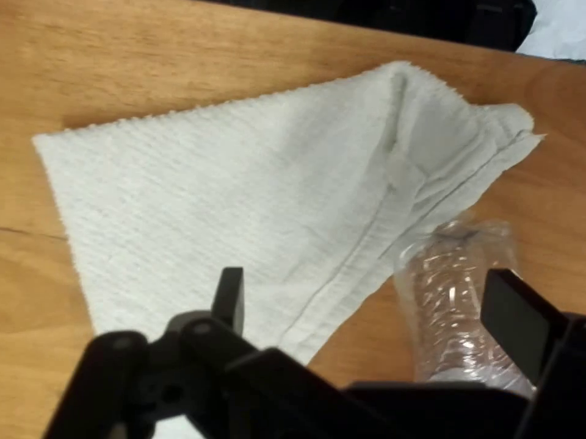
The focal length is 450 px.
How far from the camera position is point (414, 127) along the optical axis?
0.764 ft

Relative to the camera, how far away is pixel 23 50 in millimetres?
241

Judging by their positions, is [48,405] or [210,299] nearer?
[210,299]

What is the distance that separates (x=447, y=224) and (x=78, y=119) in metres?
0.218

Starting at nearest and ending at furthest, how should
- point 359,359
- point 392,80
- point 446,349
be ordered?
point 392,80 < point 446,349 < point 359,359

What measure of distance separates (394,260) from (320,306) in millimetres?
51

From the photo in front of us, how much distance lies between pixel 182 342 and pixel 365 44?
0.192 metres

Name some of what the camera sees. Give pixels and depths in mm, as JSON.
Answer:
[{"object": "towel", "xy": [236, 213], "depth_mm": 246}]

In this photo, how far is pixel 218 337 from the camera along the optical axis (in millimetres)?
111

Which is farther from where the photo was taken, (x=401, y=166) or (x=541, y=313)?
(x=401, y=166)

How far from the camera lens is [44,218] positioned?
267 millimetres

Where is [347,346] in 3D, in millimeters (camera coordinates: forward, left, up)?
(290, -35, -82)

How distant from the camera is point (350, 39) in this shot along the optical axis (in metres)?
0.240

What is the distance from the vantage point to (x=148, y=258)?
0.832ft

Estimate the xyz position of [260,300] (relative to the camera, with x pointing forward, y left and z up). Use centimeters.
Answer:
(26.3, 1.9, -4.8)

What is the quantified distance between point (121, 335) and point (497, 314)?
0.390ft

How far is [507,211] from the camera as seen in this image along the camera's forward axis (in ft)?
0.868

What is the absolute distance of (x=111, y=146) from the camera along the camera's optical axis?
230mm
